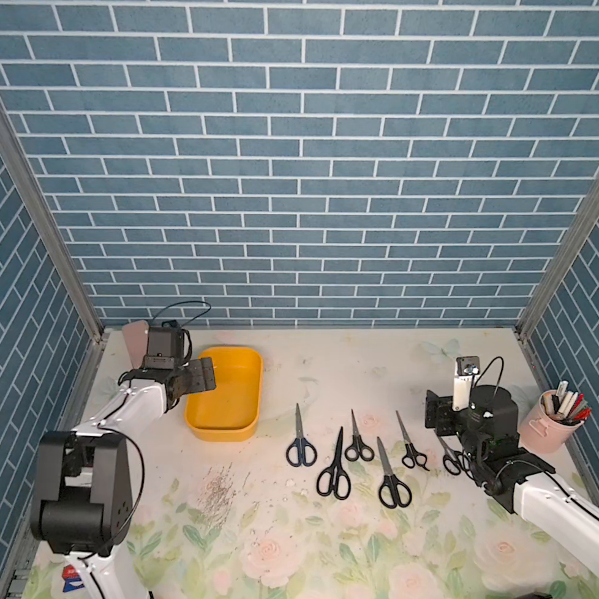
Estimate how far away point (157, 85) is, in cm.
81.2
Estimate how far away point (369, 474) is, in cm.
96.1
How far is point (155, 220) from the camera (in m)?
1.02
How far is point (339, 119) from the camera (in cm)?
85.0
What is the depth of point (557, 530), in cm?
54.4
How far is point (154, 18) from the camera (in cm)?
73.4
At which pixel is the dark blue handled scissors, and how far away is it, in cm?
(301, 452), 99.1 cm
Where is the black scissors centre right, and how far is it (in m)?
(394, 493), 0.930 m
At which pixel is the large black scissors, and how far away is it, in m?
(335, 479), 0.948 m
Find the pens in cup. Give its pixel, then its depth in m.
(570, 406), 0.955 m
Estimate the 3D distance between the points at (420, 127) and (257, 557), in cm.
87.2
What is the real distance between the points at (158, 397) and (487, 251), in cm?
85.2
